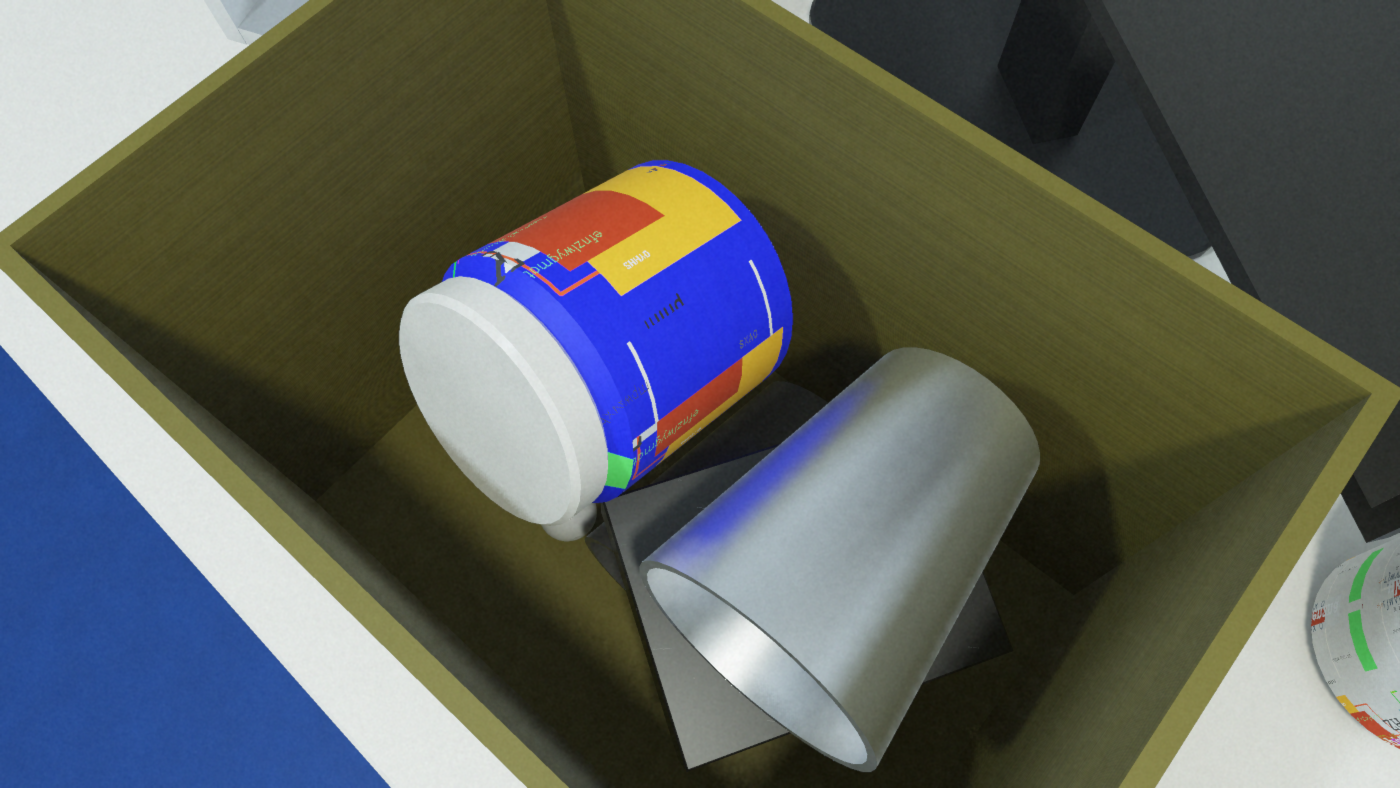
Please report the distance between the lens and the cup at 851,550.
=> about 9.8 inches
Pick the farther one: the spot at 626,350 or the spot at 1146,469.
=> the spot at 1146,469
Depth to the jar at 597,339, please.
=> about 10.9 inches
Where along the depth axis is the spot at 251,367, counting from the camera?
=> about 14.4 inches
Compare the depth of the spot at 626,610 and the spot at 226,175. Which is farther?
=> the spot at 626,610
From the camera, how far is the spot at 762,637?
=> about 12.3 inches
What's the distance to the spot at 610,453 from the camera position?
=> about 11.4 inches
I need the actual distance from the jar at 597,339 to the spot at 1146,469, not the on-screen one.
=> about 7.3 inches
